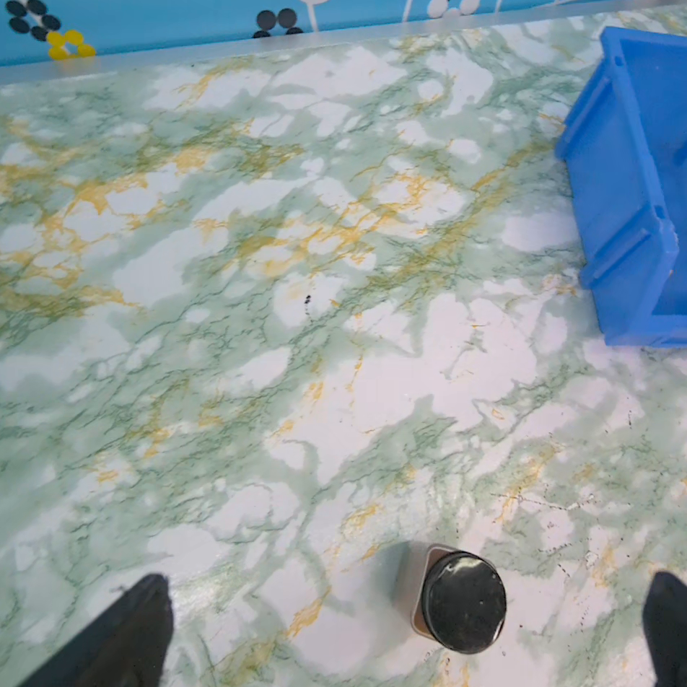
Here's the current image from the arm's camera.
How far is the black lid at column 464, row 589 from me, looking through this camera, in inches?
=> 9.8in.
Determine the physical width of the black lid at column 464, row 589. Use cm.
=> 4.4cm.
